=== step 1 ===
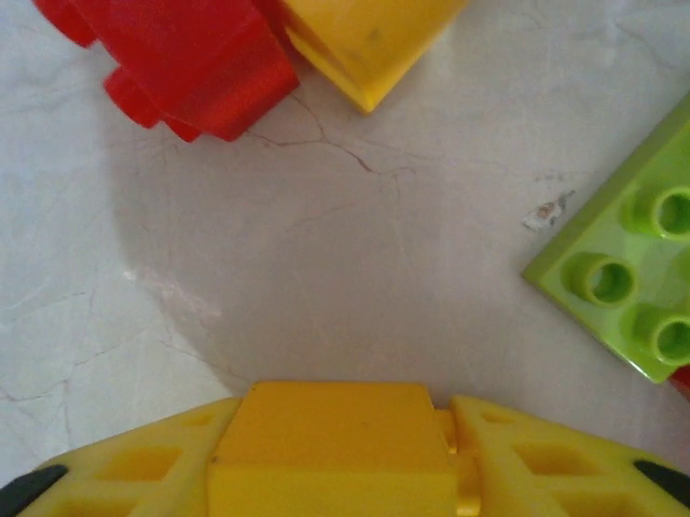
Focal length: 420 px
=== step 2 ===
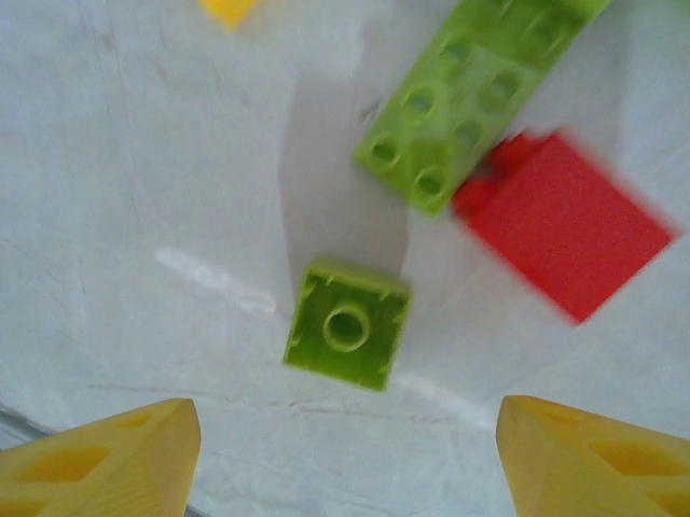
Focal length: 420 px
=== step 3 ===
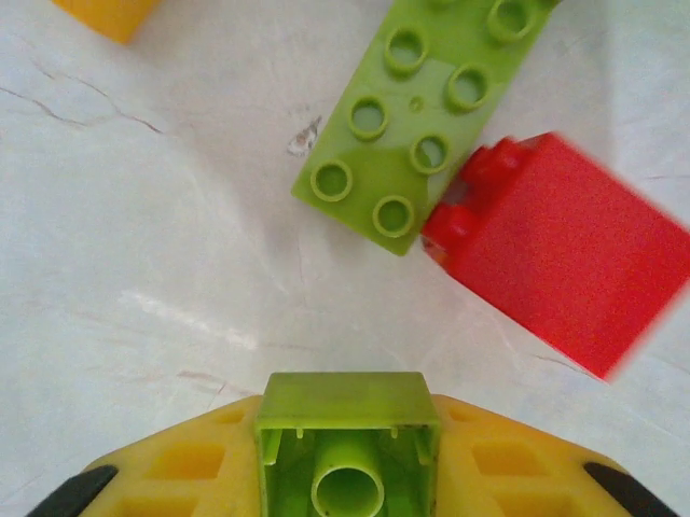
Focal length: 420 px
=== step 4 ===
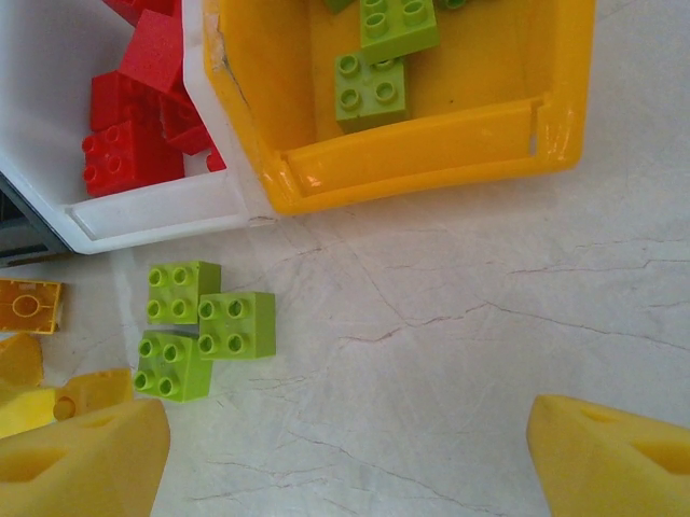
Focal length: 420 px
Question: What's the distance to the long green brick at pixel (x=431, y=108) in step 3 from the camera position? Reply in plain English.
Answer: 9.3 cm from the camera.

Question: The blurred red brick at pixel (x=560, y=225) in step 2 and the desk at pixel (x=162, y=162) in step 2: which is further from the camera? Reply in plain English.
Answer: It would be the desk.

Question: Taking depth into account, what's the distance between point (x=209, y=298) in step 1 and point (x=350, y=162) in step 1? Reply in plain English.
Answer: Straight line: 4.3 cm.

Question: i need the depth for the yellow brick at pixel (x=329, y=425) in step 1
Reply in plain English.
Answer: Around 7.4 cm.

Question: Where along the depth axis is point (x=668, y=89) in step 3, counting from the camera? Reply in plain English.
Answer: It's roughly 10.1 cm from the lens.

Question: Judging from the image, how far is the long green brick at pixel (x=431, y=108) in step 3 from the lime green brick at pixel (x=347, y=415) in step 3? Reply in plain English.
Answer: Roughly 6.7 cm in a straight line.

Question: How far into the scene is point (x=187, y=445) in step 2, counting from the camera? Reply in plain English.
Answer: About 8.7 cm from the camera.

